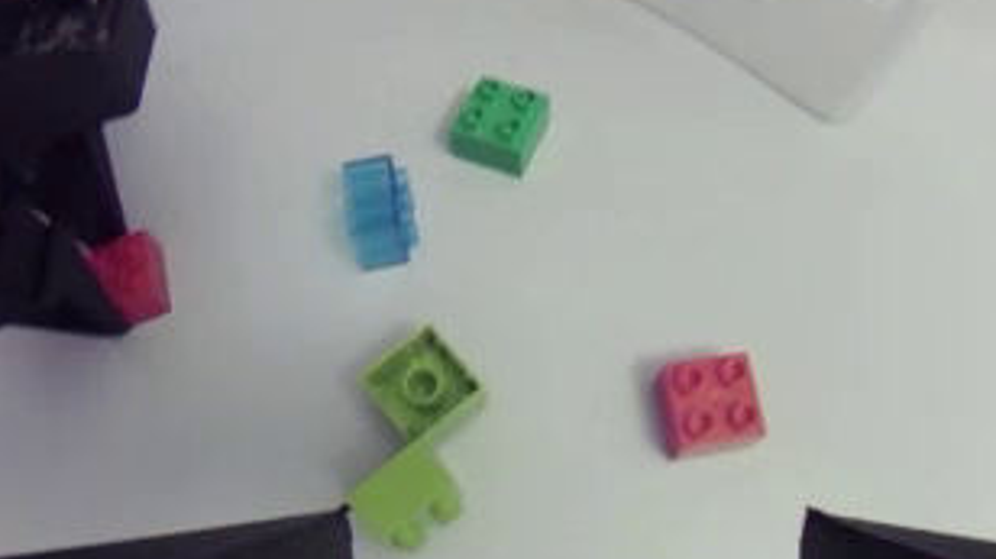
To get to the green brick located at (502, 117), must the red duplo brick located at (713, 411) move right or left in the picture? left
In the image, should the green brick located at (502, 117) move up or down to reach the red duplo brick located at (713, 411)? down
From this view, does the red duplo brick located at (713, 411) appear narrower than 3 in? Yes.
